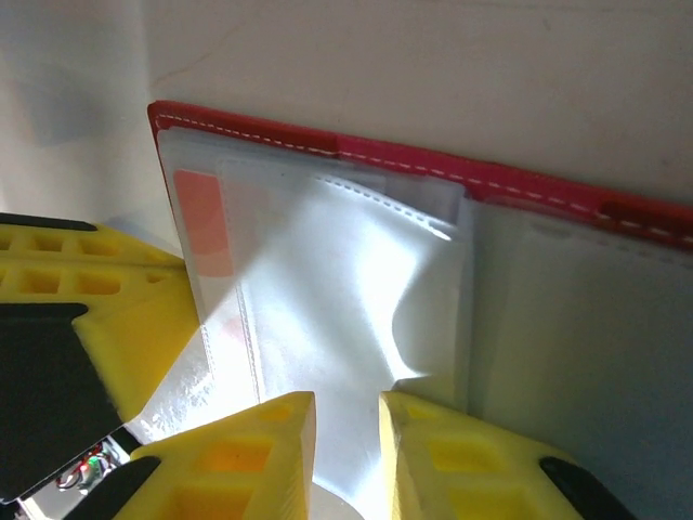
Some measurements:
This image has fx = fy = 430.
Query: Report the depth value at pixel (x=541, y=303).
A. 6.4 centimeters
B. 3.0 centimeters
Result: A
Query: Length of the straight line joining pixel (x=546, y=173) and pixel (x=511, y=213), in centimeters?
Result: 0.7 centimeters
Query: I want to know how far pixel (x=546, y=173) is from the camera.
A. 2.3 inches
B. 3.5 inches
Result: A
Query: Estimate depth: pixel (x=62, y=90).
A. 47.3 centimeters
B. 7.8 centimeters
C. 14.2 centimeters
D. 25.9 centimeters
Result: C
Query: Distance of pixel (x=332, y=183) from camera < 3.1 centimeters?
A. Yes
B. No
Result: B
